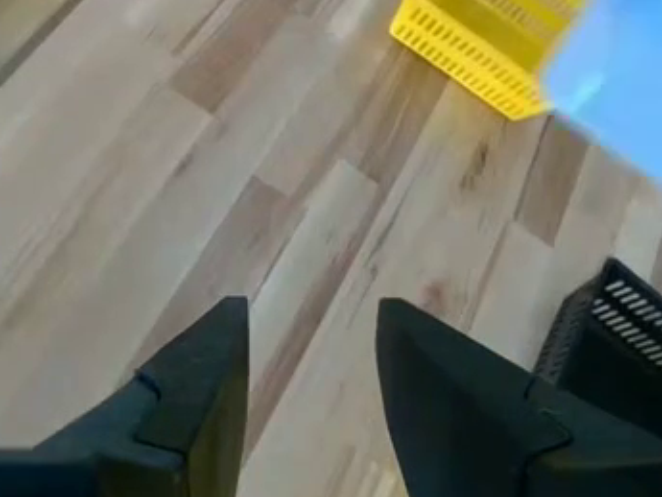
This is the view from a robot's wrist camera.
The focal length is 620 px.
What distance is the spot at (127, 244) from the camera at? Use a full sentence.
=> The camera is separated from the spot at (127, 244) by 14.6 inches.
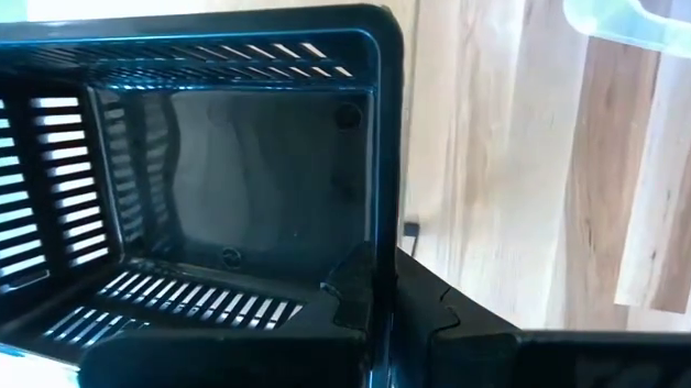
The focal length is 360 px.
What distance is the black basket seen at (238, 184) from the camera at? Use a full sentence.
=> The camera is separated from the black basket seen at (238, 184) by 8.8 inches.
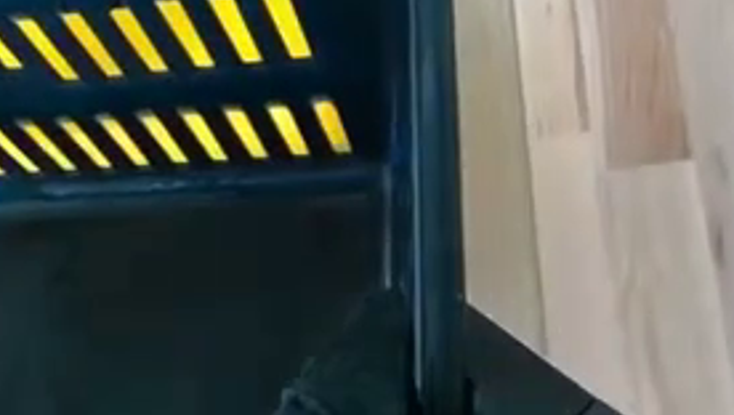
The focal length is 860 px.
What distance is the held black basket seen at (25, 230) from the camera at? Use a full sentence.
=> The camera is separated from the held black basket seen at (25, 230) by 7.1 inches.
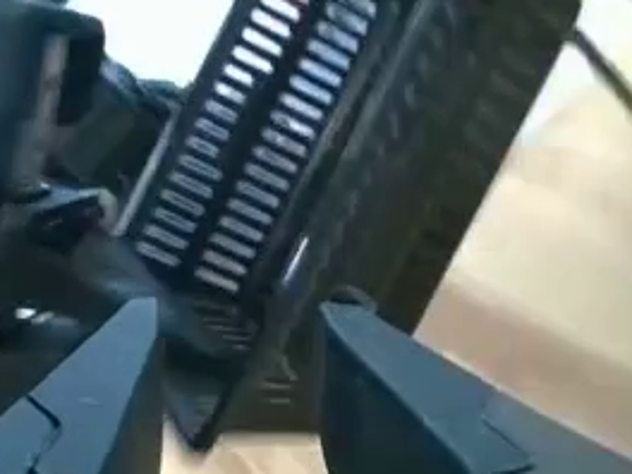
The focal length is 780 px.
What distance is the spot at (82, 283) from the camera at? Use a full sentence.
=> The camera is separated from the spot at (82, 283) by 8.7 inches.
